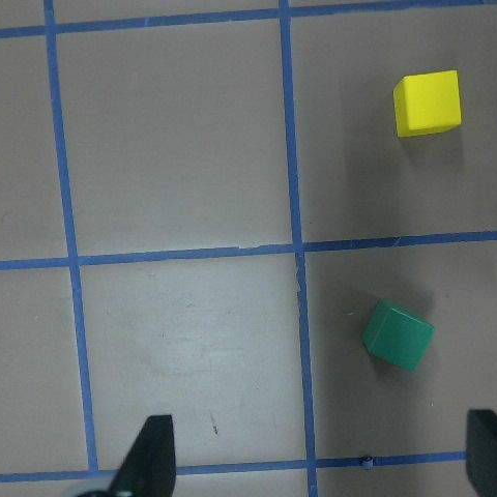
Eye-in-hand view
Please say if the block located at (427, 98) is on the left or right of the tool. Confirmed: right.
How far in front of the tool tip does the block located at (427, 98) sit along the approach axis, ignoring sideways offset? The block located at (427, 98): 0.301 meters.
